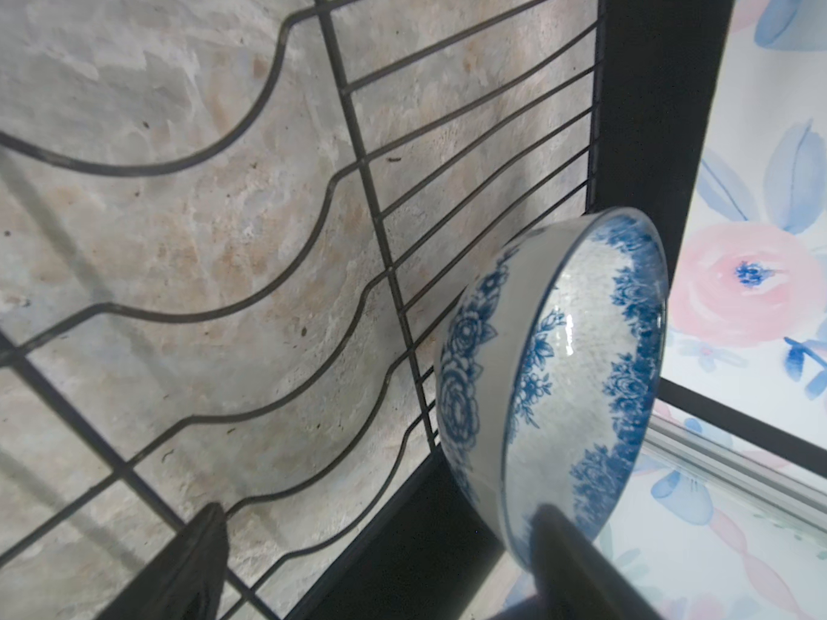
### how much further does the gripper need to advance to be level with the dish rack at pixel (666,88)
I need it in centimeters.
Around 13.8 cm

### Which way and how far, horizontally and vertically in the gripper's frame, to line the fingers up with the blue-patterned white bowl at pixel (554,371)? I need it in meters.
0.084 m right / 0.029 m down

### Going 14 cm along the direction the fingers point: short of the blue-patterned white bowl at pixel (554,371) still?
No

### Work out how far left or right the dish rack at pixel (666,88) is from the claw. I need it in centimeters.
13.1 cm right

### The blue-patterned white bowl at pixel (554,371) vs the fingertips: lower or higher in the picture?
Higher

